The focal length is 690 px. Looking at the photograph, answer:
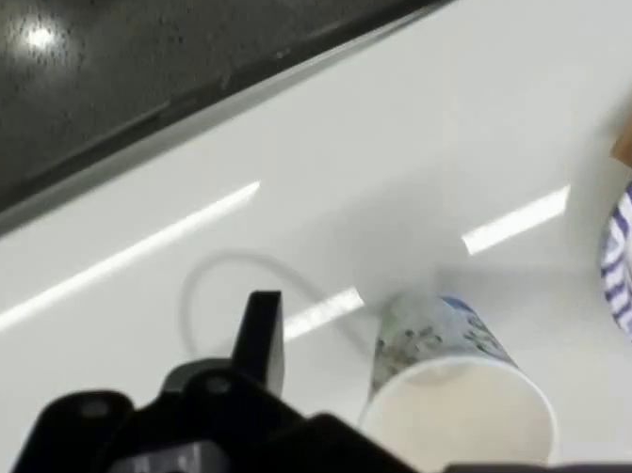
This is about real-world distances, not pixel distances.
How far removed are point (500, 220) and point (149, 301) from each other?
8.33 inches

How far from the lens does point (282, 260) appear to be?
0.404 metres

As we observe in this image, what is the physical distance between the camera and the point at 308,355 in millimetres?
422

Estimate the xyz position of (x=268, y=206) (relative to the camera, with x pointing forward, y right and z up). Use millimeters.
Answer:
(394, -26, 17)

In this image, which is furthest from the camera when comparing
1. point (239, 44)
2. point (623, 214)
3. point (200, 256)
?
point (239, 44)

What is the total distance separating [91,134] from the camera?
129.2 cm

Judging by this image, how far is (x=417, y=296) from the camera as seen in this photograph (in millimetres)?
405

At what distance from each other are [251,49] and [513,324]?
3.091 ft

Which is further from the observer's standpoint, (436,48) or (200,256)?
(200,256)

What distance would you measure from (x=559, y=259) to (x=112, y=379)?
280mm

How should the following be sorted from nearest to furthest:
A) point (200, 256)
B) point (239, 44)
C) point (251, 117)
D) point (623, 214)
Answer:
point (623, 214) < point (251, 117) < point (200, 256) < point (239, 44)

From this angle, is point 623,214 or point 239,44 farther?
point 239,44

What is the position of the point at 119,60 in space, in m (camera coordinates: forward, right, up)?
(1.250, -0.352, 0.317)

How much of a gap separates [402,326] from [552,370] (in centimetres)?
12.0

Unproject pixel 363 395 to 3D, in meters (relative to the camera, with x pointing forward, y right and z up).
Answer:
(0.428, 0.030, -0.099)

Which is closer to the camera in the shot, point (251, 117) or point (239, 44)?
point (251, 117)

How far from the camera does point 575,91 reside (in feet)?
1.199

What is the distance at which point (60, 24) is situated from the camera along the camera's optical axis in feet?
4.053

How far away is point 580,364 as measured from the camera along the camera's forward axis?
1.361ft

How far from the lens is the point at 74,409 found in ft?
0.352

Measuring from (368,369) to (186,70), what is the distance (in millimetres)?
950

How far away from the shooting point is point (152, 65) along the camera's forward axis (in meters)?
1.250

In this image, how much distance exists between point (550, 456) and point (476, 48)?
207mm
